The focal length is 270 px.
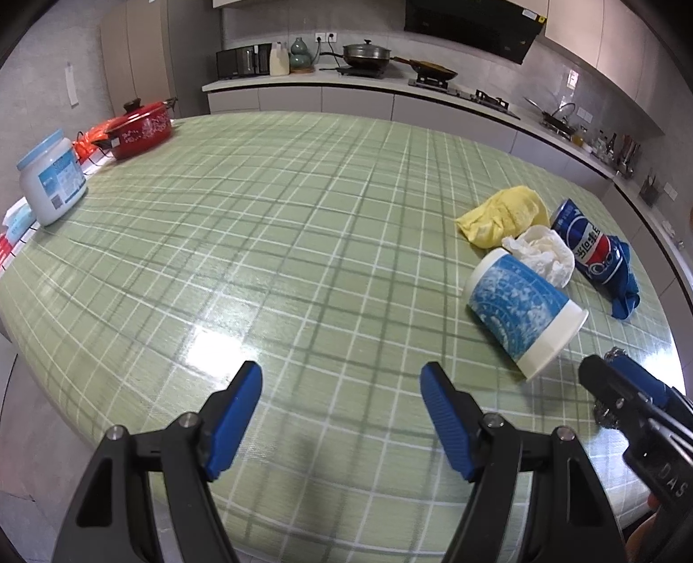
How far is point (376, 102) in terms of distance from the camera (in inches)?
52.07

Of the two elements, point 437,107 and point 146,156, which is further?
point 437,107

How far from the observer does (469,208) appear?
297 millimetres

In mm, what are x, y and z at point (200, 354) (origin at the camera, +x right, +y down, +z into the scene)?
(-100, 49, 161)

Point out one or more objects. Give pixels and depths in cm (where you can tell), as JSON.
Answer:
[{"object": "kitchen counter", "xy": [346, 81], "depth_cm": 127.0}, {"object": "red pot", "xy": [141, 125], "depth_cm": 38.0}, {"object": "white jar", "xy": [52, 183]}, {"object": "cup", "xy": [520, 308], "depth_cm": 15.3}]

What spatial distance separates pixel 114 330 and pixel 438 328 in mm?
262

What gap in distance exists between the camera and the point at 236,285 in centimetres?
20.2

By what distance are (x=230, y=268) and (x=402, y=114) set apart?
1538 mm

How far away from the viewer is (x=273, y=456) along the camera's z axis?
125 millimetres

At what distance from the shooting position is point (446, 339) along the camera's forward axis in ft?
0.60

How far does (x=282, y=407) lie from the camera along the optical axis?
0.14 meters

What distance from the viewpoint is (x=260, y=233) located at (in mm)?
244

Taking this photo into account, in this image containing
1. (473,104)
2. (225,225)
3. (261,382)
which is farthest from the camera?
(473,104)

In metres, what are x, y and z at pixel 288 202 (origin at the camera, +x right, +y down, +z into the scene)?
(-0.061, -0.084, 0.276)

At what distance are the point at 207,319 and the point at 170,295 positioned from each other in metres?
0.05

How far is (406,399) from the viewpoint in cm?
15.3

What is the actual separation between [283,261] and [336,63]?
6.751 feet

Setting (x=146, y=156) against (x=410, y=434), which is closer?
(x=410, y=434)
